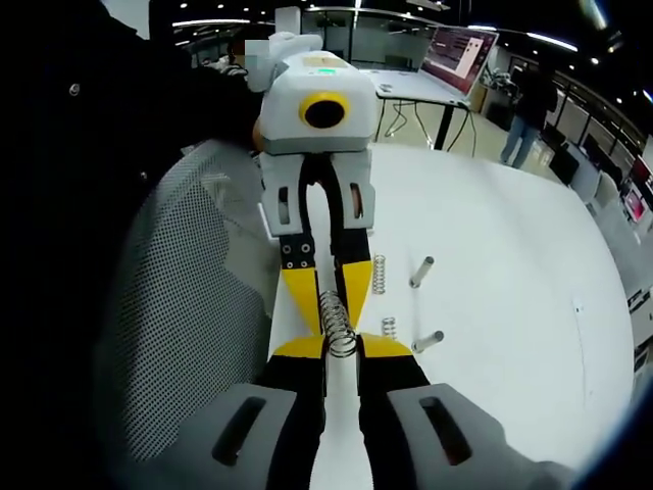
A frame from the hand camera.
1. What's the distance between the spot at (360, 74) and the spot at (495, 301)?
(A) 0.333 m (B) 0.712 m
A
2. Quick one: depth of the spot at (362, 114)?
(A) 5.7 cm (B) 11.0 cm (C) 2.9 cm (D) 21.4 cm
B
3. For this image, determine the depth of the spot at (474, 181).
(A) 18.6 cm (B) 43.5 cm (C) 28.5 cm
B
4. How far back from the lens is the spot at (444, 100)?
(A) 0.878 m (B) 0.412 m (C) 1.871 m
B
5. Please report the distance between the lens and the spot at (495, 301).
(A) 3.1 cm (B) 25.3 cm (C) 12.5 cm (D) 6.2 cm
B
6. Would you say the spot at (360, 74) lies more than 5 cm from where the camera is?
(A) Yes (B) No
A
